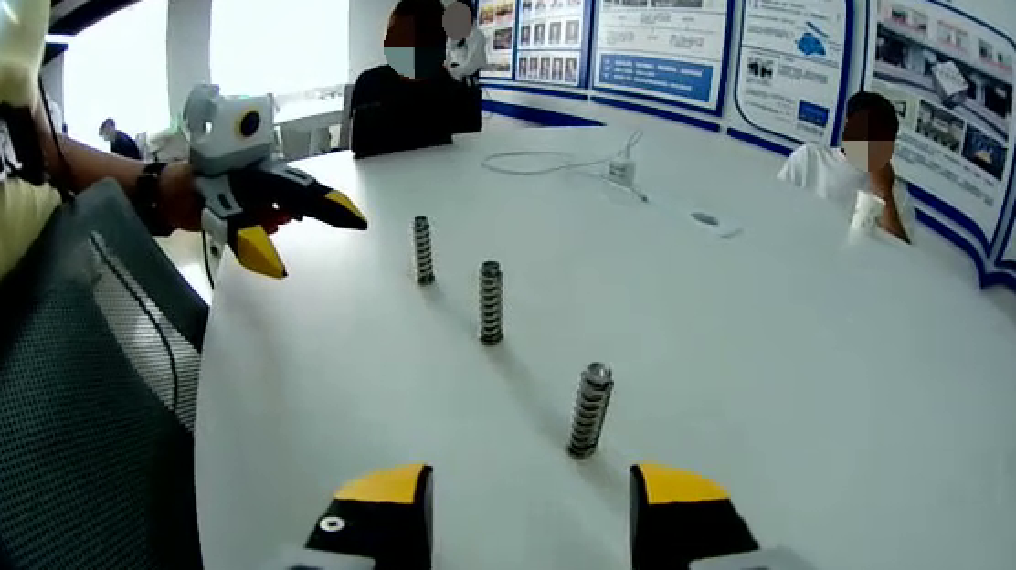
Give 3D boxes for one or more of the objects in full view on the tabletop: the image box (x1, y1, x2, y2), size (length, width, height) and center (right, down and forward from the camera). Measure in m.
- metal spring: [568, 362, 614, 459], [0.012, 0.012, 0.058], [0.037, 0.064, 0.171] m

